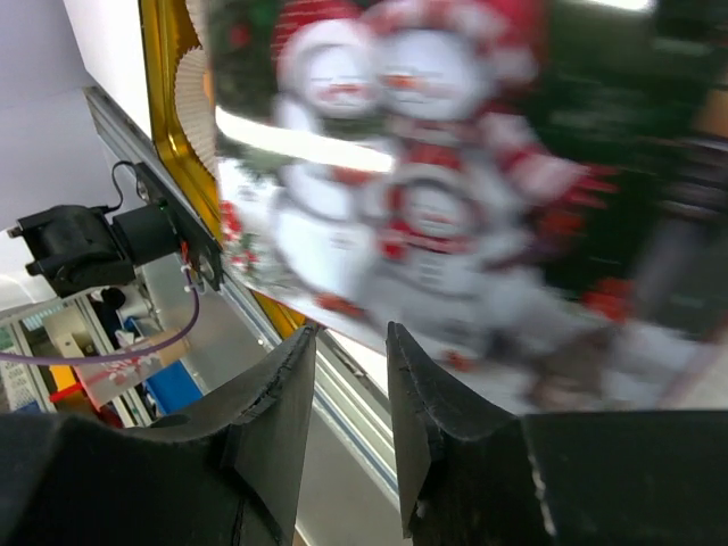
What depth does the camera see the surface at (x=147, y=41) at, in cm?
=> About 24.1 cm.
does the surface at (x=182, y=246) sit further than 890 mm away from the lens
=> No.
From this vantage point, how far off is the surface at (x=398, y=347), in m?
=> About 0.119 m.
